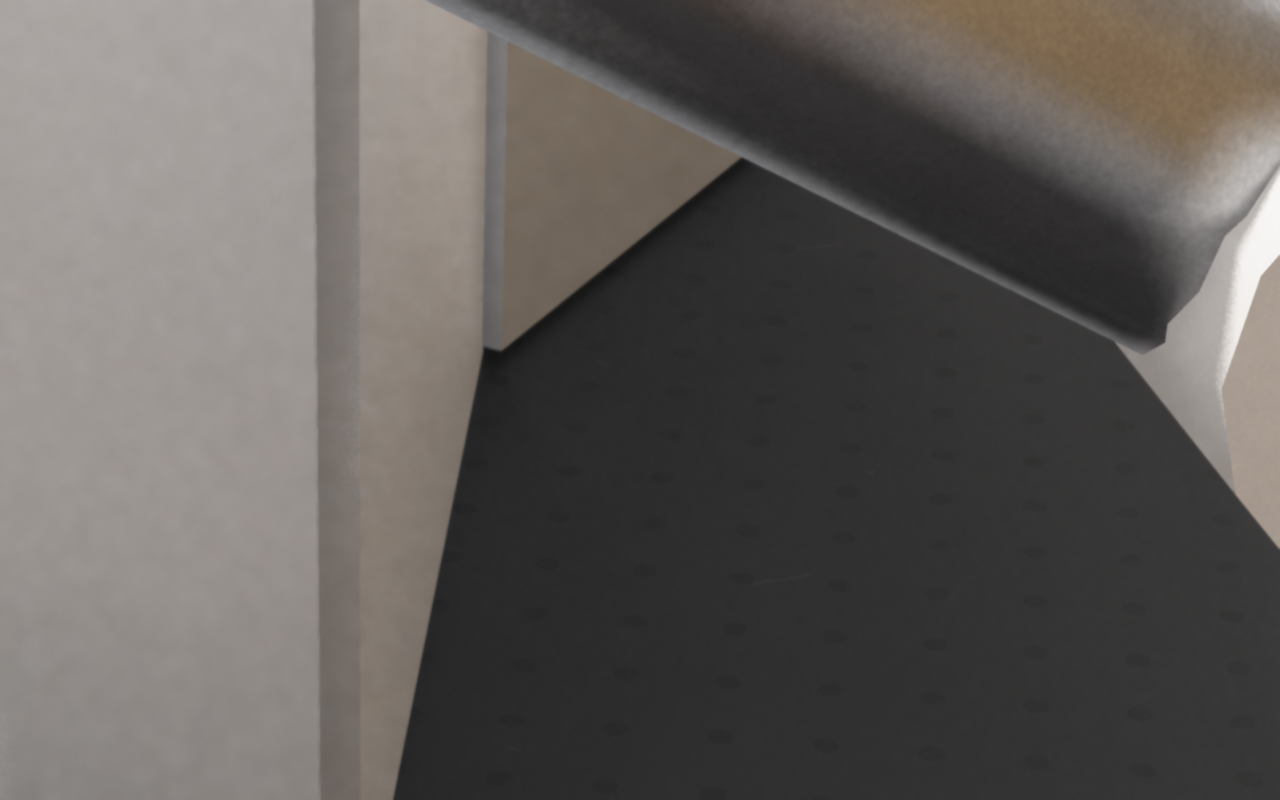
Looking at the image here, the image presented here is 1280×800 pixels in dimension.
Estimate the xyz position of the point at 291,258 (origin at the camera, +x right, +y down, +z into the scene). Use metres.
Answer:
(-0.063, -0.025, 0.651)

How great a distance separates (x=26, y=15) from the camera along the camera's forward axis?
24.87 inches

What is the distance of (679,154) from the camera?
3.400 ft

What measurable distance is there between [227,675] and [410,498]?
0.097 metres

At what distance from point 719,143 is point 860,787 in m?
0.312

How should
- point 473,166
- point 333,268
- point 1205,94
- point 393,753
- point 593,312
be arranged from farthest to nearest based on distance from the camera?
point 593,312, point 473,166, point 393,753, point 333,268, point 1205,94

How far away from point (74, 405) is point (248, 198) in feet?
0.180

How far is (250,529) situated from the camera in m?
0.677

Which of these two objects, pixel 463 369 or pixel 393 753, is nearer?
pixel 393 753

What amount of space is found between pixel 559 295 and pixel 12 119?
0.356 metres

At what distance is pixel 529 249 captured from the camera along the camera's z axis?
961mm

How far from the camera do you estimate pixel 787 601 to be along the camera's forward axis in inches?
33.71

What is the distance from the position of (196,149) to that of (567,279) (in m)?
0.351

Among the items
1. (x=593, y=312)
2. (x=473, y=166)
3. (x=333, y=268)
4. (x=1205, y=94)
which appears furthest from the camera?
(x=593, y=312)

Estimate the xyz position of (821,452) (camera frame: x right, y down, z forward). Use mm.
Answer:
(46, 13, 923)

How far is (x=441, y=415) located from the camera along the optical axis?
2.778ft

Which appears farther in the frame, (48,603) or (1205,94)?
(48,603)

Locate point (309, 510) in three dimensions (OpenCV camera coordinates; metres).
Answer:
(-0.062, 0.021, 0.675)

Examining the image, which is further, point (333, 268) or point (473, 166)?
point (473, 166)

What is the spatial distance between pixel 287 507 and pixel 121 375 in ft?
0.131

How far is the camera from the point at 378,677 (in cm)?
73.1

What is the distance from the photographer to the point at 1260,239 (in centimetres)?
49.7

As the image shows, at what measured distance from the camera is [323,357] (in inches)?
26.12
